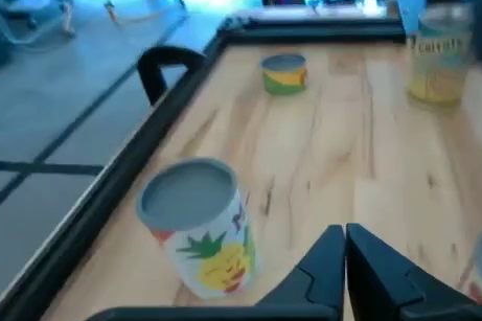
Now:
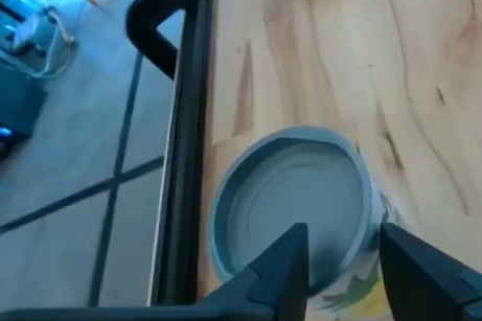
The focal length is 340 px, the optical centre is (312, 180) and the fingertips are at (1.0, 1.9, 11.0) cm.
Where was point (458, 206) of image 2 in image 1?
[286, 245]
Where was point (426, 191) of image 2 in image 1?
[273, 232]
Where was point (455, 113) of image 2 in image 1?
[311, 198]
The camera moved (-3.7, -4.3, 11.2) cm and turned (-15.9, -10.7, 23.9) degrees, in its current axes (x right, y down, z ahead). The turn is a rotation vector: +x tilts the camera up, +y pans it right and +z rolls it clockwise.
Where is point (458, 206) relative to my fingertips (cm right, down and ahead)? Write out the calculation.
Same point in image 1: (286, 245)
Lens distortion: small
Without the rotation = (286, 245) rotated by (15.9, 10.7, -23.9) degrees = (357, 144)
Shift in x = 357 − 458 = -101 px
Pixels from centre = 357 − 312 = 45 px
Depth = (focal length × move right − pixels from centre × move ahead) / shift = (340 × (-3.7) − 45 × 11.2) / (-101) = (-1258 − 504) / (-101) = -1762 / (-101) = 17.4 cm
Right of the camera = (x − centre x) × depth / focal length = (458 − 312) × 17.4 / 340 = 7.5 cm
Down from the camera = (y − centre y) × depth / focal length = (206 − 180) × 17.4 / 340 = 1.3 cm
From the fingertips = (right, down, depth) − fingertips = (7.5, 1.3, 17.4) − (1.0, 1.9, 11.0) = (6.5, -0.6, 6.4) cm
Would closing now pinch that exact spot? no
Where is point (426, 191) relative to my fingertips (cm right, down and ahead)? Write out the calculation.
Same point in image 1: (273, 232)
Lens distortion: small
Without the rotation = (273, 232) rotated by (15.9, 10.7, -23.9) degrees = (340, 138)
Shift in x = 340 − 426 = -86 px
Pixels from centre = 340 − 312 = 28 px
Depth = (focal length × move right − pixels from centre × move ahead) / shift = (340 × (-3.7) − 28 × 11.2) / (-86) = (-1258 − 313.6) / (-86) = -1571.6 / (-86) = 18.3 cm
Right of the camera = (x − centre x) × depth / focal length = (426 − 312) × 18.3 / 340 = 6.1 cm
Down from the camera = (y − centre y) × depth / focal length = (191 − 180) × 18.3 / 340 = 0.6 cm
From the fingertips = (right, down, depth) − fingertips = (6.1, 0.6, 18.3) − (1.0, 1.9, 11.0) = (5.1, -1.3, 7.3) cm
Would closing now pinch that exact spot? no
